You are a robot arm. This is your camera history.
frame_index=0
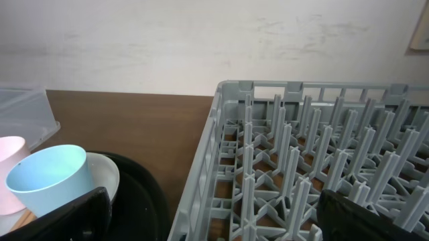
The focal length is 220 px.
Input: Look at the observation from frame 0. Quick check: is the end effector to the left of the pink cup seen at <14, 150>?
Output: No
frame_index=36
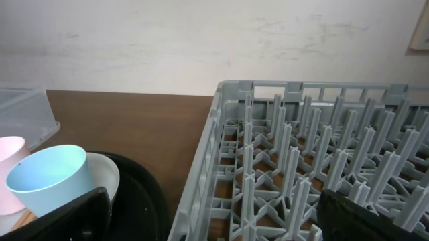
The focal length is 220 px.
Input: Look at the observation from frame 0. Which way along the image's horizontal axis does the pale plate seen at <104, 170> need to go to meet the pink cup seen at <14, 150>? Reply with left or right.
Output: left
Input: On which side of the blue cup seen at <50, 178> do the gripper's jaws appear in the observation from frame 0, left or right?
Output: right
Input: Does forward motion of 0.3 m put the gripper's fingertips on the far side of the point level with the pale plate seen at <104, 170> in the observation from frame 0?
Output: Yes
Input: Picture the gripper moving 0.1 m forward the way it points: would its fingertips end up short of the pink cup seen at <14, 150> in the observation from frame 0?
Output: Yes
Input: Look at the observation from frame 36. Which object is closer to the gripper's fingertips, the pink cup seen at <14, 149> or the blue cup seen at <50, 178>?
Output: blue cup
